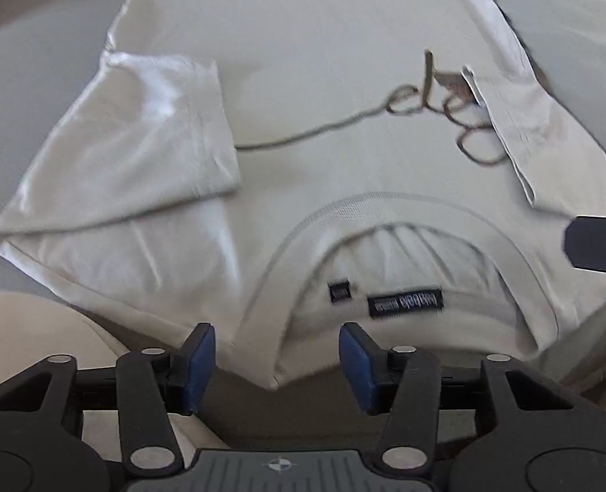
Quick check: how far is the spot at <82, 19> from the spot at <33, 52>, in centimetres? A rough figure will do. About 7 cm, straight-line.
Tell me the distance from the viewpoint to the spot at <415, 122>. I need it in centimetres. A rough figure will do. 29 cm or so.
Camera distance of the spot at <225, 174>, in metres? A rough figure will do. I'd estimate 0.25 m.
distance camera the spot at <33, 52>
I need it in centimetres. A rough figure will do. The camera is 35 cm from the spot at <33, 52>.
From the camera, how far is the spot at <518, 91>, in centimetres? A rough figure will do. I'd estimate 33 cm.
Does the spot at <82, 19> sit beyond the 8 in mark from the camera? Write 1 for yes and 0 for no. 1
